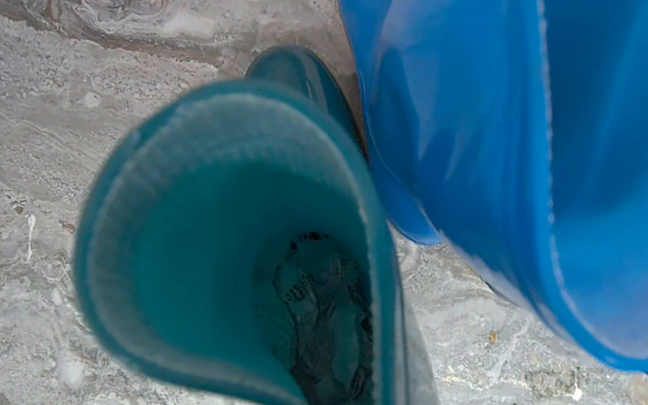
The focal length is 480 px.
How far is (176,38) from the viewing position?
0.35 meters

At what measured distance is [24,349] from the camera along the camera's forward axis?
1.123 feet

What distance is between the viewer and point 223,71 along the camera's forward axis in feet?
1.15

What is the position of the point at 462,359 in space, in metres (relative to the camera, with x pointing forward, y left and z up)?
(0.321, -0.098, -0.104)

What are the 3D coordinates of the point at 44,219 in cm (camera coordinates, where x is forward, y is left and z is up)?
(35.0, 18.4, -1.3)

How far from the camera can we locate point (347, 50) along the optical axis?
1.134 ft

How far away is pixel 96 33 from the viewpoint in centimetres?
35.9

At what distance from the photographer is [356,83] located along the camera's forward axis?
34.2cm

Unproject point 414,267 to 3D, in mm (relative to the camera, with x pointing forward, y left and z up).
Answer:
(328, -64, -43)

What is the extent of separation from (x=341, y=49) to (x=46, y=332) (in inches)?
10.55

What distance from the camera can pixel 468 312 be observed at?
32.3 cm

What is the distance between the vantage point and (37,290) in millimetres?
345

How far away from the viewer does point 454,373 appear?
0.32 m
